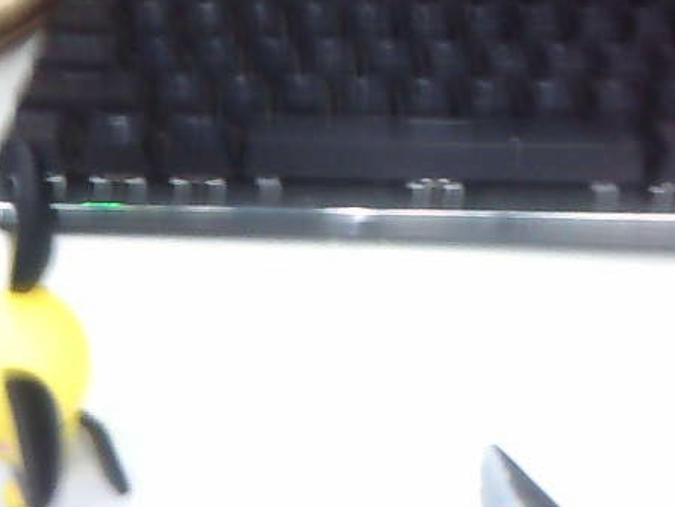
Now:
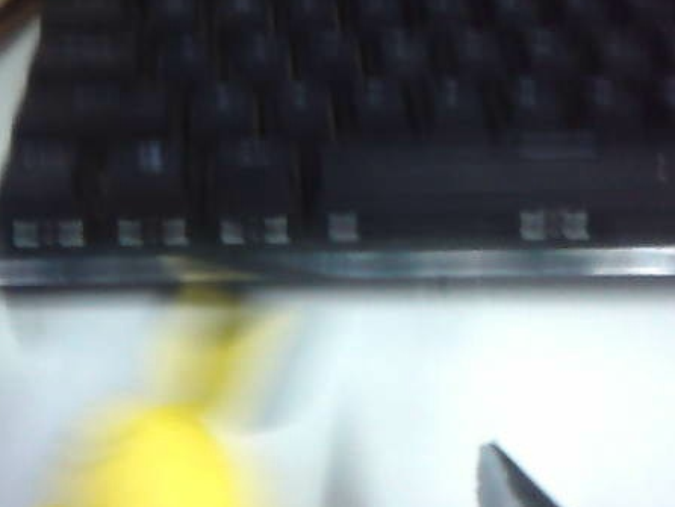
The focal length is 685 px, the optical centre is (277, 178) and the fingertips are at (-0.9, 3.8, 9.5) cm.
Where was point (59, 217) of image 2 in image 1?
[46, 171]
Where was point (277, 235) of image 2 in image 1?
[218, 194]
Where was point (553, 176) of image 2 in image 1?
[433, 152]
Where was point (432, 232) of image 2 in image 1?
[339, 194]
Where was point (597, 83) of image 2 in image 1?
[481, 84]
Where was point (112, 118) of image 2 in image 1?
[93, 98]
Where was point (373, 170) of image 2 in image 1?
[288, 140]
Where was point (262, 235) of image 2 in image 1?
[206, 194]
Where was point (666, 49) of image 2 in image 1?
[546, 59]
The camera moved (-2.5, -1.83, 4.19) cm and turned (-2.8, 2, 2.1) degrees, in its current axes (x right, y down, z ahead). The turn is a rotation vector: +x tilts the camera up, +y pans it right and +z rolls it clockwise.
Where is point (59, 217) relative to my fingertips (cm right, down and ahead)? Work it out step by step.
Same point in image 1: (46, 171)
Lens distortion: small
With the camera's turn undone = (46, 171) rotated by (2.8, -2, -2.1) degrees = (18, 146)
Disparity in y = 146 - 217 = -71 px
Pixels from centre = 146 - 178 = -32 px
Depth = (focal length * move down - pixels from centre * move ahead) / disparity = (685 * (-1.83) - (-32) * 4.19) / (-71) = (-1253.55 - (-134.08)) / (-71) = -1119.47 / (-71) = 15.8 cm
Right of the camera = (x - centre x) * depth / focal length = (59 - 277) * 15.8 / 685 = -5.0 cm
Down from the camera = (y - centre y) * depth / focal length = (217 - 178) * 15.8 / 685 = 0.9 cm
From the fingertips = (right, down, depth) - fingertips = (-5.0, 0.9, 15.8) - (-0.9, 3.8, 9.5) = (-4.1, -2.9, 6.3) cm
Would the fingertips close on that exact spot? no
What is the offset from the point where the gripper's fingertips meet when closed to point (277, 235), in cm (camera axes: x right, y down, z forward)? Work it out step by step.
Same point in image 1: (218, 194)
Lens distortion: small
With the camera's turn undone = (218, 194) rotated by (2.8, -2, -2.1) degrees = (194, 163)
Disparity in x = 194 - 277 = -83 px
Pixels from centre = 194 - 277 = -83 px
Depth = (focal length * move right - pixels from centre * move ahead) / disparity = (685 * (-2.5) - (-83) * 4.19) / (-83) = (-1712.5 - (-347.77)) / (-83) = -1364.73 / (-83) = 16.4 cm
Right of the camera = (x - centre x) * depth / focal length = (277 - 277) * 16.4 / 685 = 0.0 cm
Down from the camera = (y - centre y) * depth / focal length = (235 - 178) * 16.4 / 685 = 1.4 cm
From the fingertips = (right, down, depth) - fingertips = (0.0, 1.4, 16.4) - (-0.9, 3.8, 9.5) = (0.9, -2.4, 6.9) cm
Would the fingertips close on that exact spot? no
